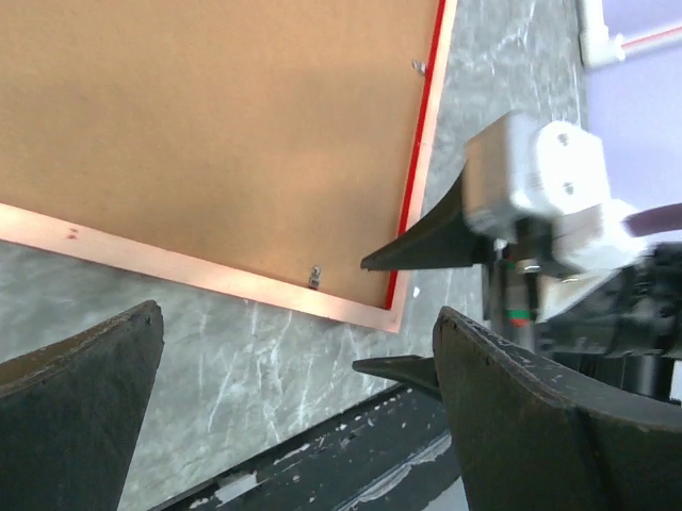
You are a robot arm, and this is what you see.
<question>Report the depth value at the surface at x=513, y=352. I need it in meters. Tell me briefly.</question>
<answer>Close to 0.103 m.</answer>
<question>Report the depth value at the surface at x=294, y=407. I need it in meters. Tell me briefly.</question>
<answer>Close to 0.324 m.</answer>
<question>Report the depth value at the surface at x=403, y=40. I need it in meters. Tell me briefly.</question>
<answer>Close to 0.399 m.</answer>
